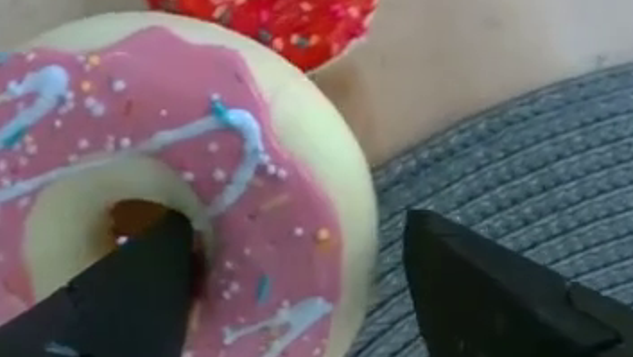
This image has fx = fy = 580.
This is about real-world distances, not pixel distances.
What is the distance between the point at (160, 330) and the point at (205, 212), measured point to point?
19 millimeters
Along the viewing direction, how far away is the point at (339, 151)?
Roughly 93 millimeters.
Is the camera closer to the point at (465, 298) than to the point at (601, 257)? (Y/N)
Y.
